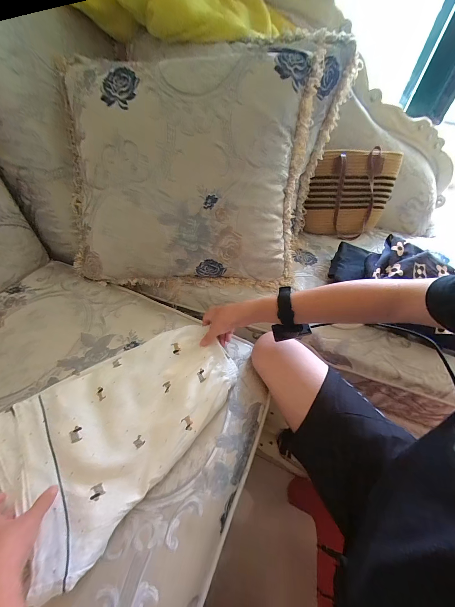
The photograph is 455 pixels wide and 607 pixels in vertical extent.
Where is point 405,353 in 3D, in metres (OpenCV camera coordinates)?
(0.404, 0.113, 0.584)

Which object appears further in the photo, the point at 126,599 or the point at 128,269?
the point at 128,269

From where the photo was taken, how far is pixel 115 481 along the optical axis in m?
0.384

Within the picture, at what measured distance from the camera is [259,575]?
0.642 metres

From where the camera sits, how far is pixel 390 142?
88.2 cm

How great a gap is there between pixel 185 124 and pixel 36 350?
0.545m

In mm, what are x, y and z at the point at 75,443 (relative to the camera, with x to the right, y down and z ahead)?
(-241, 223, 409)

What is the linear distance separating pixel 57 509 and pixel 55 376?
223mm

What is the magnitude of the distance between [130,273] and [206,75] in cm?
44.3

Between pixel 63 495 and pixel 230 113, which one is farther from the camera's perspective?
pixel 230 113

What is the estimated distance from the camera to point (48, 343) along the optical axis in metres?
0.539

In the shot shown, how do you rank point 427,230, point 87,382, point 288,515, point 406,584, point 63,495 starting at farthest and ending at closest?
1. point 427,230
2. point 288,515
3. point 87,382
4. point 63,495
5. point 406,584

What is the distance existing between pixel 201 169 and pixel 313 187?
0.406 metres

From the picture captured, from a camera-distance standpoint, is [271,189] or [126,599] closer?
[126,599]

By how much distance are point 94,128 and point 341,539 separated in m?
0.907

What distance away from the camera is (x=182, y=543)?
0.363 meters

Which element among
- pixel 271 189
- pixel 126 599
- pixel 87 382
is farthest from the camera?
pixel 271 189

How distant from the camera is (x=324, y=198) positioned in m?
0.809

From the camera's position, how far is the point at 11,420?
0.431 meters

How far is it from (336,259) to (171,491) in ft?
2.129

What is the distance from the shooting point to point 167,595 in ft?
1.078

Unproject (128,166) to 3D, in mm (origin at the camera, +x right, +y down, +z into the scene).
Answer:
(-209, -289, 544)

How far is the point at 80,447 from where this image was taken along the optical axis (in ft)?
1.335
